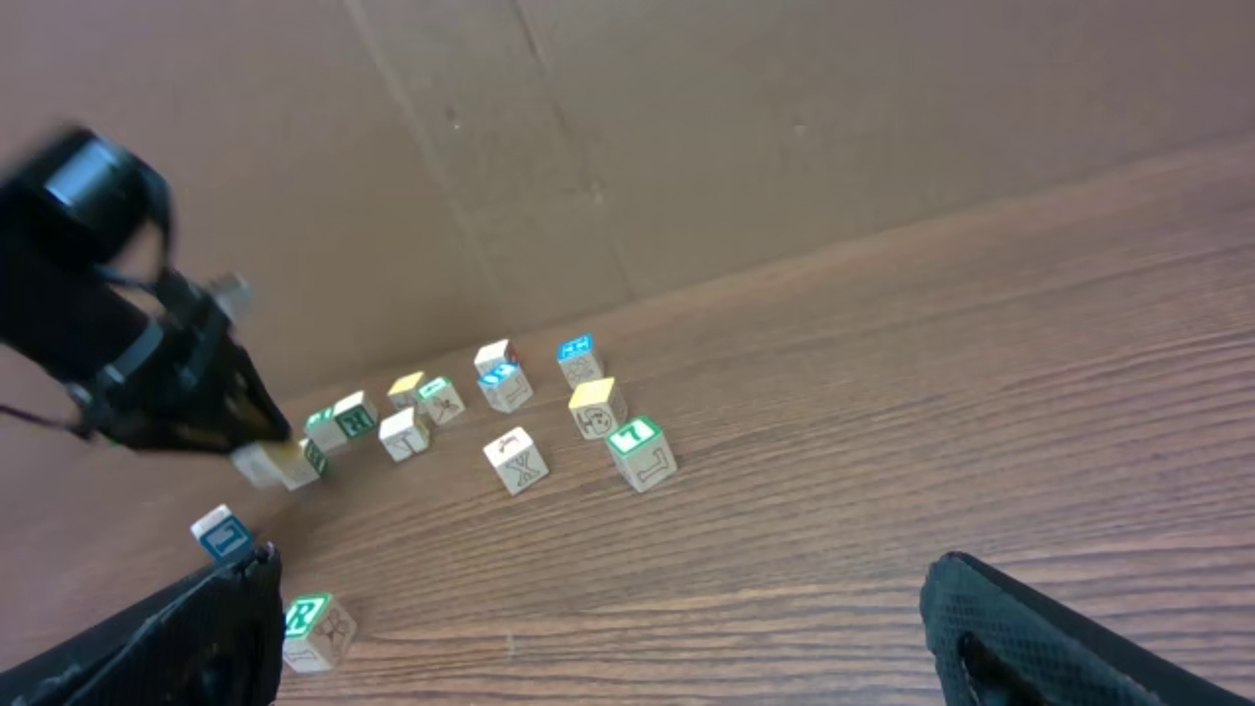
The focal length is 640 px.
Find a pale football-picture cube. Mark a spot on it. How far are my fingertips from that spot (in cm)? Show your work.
Where the fingertips would meet: at (620, 584), depth ≈ 9.5 cm
Pale football-picture cube: at (512, 452), depth ≈ 43.1 cm
Forward = object depth - fingertip depth = 43.1 - 9.5 = 33.6 cm
Right of the fingertips ≈ -7.4 cm
Down from the fingertips ≈ 3.4 cm
Straight-line distance = √(forward² + right² + down²) = √(33.6² + (-7.4)² + 3.4²) = 34.6 cm
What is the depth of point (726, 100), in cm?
53.7
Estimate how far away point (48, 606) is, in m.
0.563
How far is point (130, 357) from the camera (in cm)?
37.9
